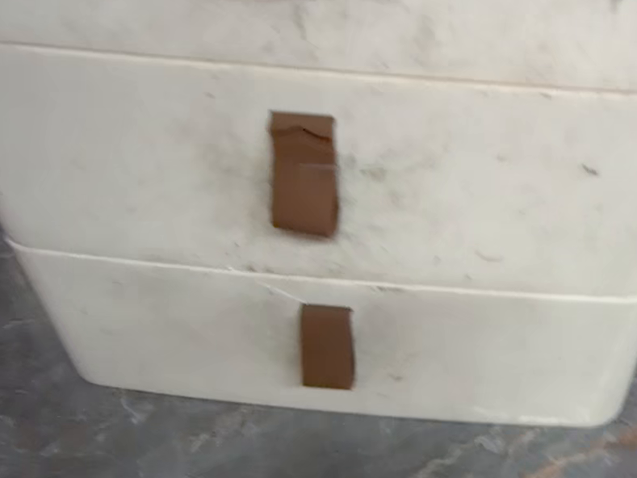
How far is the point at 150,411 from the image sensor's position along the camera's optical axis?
10.71 inches

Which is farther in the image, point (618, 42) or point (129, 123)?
point (129, 123)

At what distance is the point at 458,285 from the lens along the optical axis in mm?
198

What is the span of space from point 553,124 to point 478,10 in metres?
0.039

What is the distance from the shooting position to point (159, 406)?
273mm

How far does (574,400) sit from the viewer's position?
217 millimetres

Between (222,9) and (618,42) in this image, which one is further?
(222,9)

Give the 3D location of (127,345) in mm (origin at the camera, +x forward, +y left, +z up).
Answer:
(263, 76, -43)

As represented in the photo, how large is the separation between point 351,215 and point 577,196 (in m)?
0.077

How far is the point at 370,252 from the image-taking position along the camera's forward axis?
19.9cm

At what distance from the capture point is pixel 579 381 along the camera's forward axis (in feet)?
0.688

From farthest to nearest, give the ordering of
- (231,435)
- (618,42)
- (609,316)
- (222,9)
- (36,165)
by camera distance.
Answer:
(231,435) > (36,165) > (609,316) > (222,9) > (618,42)

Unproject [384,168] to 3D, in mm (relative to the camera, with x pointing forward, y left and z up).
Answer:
(176, -22, 21)

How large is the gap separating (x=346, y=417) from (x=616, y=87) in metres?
0.177

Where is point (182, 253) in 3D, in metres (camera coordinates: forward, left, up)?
(0.223, 0.047, -0.005)

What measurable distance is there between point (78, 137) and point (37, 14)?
3.6cm

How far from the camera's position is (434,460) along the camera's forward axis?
22.9cm

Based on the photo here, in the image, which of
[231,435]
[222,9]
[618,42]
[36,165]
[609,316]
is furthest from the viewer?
[231,435]

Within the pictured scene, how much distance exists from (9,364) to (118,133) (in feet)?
0.519

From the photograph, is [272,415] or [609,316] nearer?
[609,316]

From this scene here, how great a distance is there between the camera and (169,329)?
9.86 inches

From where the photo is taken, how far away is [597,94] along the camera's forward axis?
143mm
